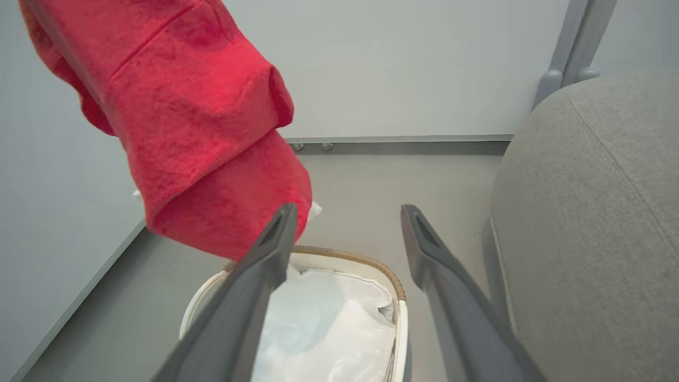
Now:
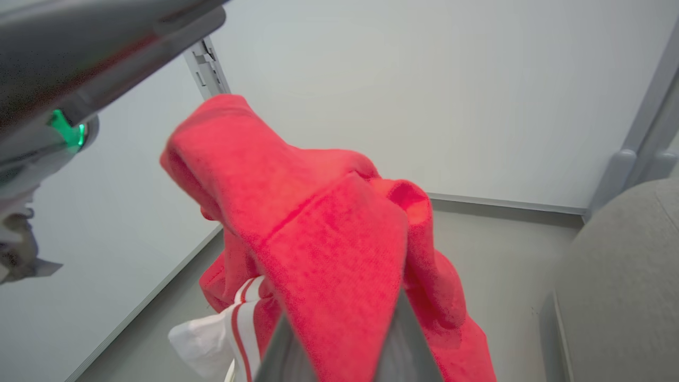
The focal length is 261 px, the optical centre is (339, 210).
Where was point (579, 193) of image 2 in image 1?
[513, 121]
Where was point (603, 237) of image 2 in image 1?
[523, 144]
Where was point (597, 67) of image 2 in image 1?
out of view
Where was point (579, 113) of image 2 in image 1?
[506, 35]
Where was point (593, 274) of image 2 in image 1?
[515, 179]
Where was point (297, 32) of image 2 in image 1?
out of view
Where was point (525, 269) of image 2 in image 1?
[466, 196]
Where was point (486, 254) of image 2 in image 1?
[431, 188]
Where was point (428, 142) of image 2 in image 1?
[367, 79]
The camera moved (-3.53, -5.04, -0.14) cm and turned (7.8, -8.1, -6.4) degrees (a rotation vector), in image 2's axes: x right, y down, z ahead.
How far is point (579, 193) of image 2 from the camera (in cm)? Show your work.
Same point in image 1: (513, 121)
Lens distortion: too large to triangulate
Estimated depth ≈ 60.9 cm
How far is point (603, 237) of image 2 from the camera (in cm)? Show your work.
Same point in image 1: (523, 144)
Lens distortion: too large to triangulate
Estimated depth ≈ 32.6 cm
